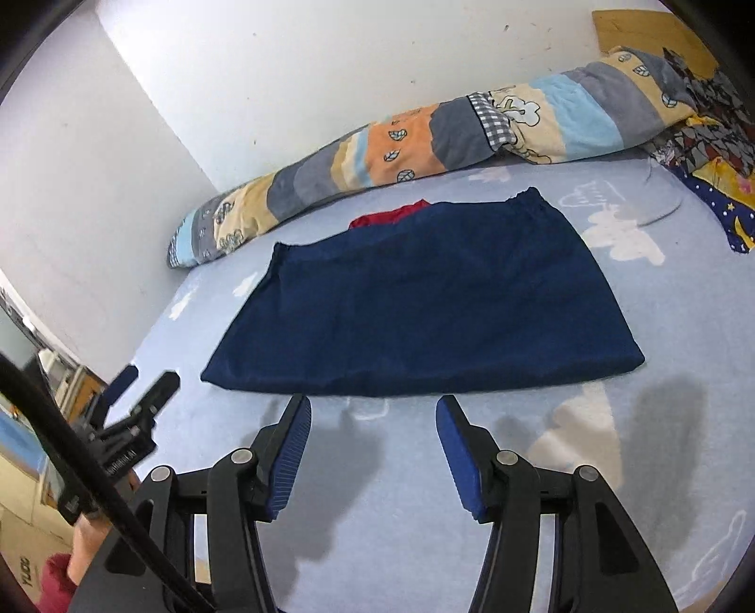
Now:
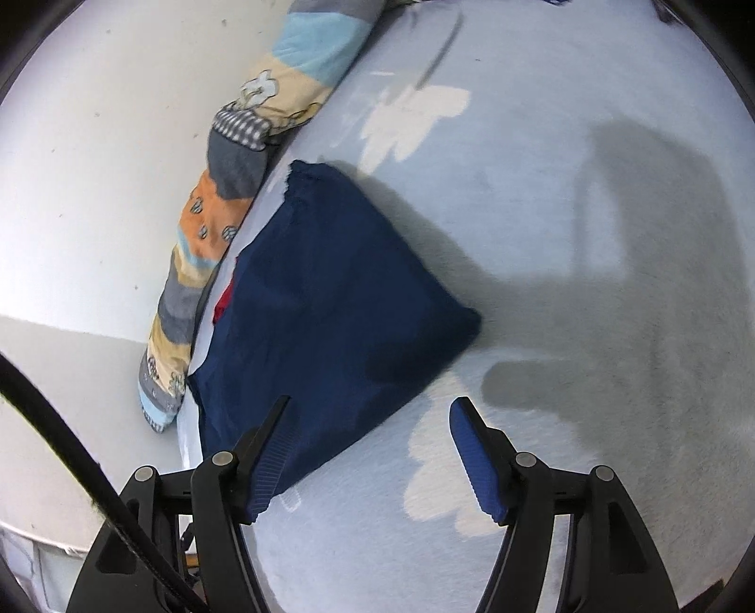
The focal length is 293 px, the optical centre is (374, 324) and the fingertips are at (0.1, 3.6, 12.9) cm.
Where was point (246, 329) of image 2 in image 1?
[421, 256]
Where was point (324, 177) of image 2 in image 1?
[558, 220]
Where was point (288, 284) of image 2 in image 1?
[485, 254]
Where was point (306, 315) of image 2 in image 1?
[497, 288]
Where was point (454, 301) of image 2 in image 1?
[637, 349]
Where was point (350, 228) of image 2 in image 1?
[576, 270]
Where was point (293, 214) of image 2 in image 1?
[512, 216]
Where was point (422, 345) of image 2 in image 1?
[602, 359]
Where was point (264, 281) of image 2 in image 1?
[466, 238]
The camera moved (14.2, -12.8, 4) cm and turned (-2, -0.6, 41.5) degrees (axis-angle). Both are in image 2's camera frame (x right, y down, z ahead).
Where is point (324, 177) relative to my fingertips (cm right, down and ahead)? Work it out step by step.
Match in image 1: (558, 220)
Lens distortion: too large to triangulate
Depth: about 26.1 cm
Right of the camera: about -5.0 cm
Down from the camera: about -14.6 cm
From the fingertips = (right, down, depth) - fingertips = (-5.0, -14.6, 26.1) - (0.1, 3.6, 12.9) = (-5.1, -18.2, 13.2) cm
Would the fingertips close on that exact spot? no
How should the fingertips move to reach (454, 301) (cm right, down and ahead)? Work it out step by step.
Match in image 1: (637, 349)
Lens distortion: too large to triangulate
Depth: about 15.0 cm
Right of the camera = (x - centre x) * depth / focal length = (454 - 374) * 15.0 / 293 = 4.1 cm
Down from the camera = (y - centre y) * depth / focal length = (301 - 324) * 15.0 / 293 = -1.2 cm
From the fingertips = (right, down, depth) - fingertips = (4.1, -1.2, 15.0) - (0.1, 3.6, 12.9) = (4.0, -4.8, 2.1) cm
Would the fingertips close on that exact spot? no
